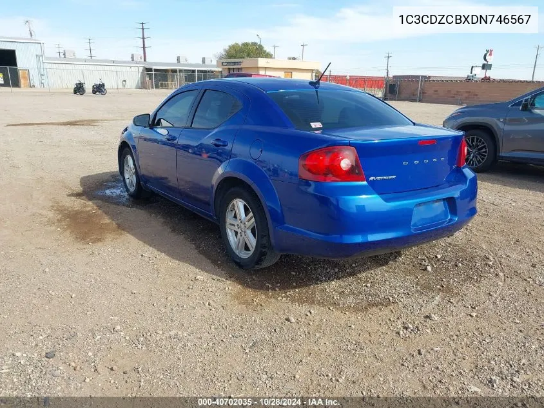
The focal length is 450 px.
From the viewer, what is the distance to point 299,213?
3227 mm

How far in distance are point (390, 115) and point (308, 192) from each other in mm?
1476

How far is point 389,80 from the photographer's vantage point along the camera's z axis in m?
41.9

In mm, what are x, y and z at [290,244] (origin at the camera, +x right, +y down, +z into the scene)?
(139, 308, 3371)

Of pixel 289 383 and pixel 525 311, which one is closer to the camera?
pixel 289 383

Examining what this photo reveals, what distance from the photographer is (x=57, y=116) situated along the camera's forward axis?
1742 cm

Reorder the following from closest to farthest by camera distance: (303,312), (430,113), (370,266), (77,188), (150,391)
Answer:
1. (150,391)
2. (303,312)
3. (370,266)
4. (77,188)
5. (430,113)

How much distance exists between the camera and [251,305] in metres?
3.34

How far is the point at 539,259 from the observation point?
4185 mm

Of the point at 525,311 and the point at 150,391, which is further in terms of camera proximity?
the point at 525,311

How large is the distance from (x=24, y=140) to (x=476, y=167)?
10.2 metres

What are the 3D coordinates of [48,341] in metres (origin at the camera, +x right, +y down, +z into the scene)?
(-1.44, 0.88, 2.86)

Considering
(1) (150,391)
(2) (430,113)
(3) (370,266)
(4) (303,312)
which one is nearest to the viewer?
(1) (150,391)

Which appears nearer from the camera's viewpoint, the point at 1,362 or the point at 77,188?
the point at 1,362

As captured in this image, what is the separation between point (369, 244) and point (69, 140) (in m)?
9.92

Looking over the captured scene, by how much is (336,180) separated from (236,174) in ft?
3.19

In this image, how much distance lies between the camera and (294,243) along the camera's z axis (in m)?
3.34

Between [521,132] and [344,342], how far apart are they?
6103 millimetres

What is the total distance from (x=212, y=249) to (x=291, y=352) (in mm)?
1786

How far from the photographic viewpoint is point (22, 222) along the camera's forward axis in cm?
511

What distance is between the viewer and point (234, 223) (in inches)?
154

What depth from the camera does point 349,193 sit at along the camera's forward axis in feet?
10.0

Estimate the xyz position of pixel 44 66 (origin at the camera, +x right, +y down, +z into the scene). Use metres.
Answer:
(-24.74, -14.91, 48.33)
